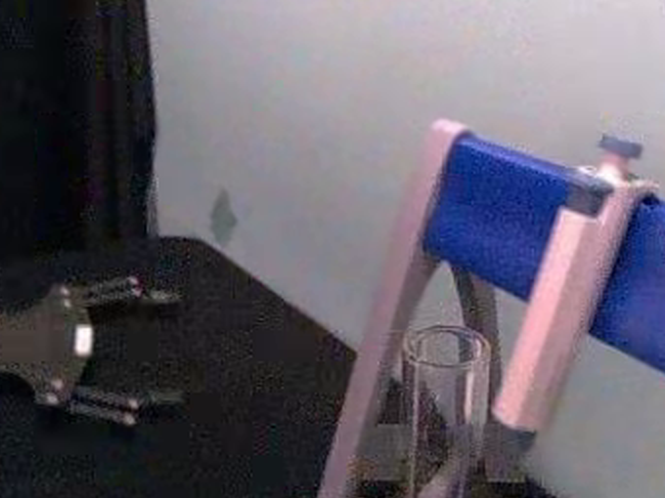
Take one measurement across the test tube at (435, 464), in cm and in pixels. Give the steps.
Physical span ≈ 1.3 cm
Edge pixels: (408, 464), (479, 465)
Apparent span = sqrt((479 - 408)^2 + (465 - 464)^2) = 71 px
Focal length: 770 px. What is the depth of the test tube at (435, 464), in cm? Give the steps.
Distance from the camera = focal length * physical span / apparent span = 770 * 1.3 / 71 = 14.1 cm
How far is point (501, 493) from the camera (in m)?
0.143
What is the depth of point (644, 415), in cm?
48.6
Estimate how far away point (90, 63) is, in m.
0.989
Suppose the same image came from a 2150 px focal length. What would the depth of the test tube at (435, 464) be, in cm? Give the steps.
Distance from the camera = focal length * physical span / apparent span = 2150 * 1.3 / 71 = 39.4 cm
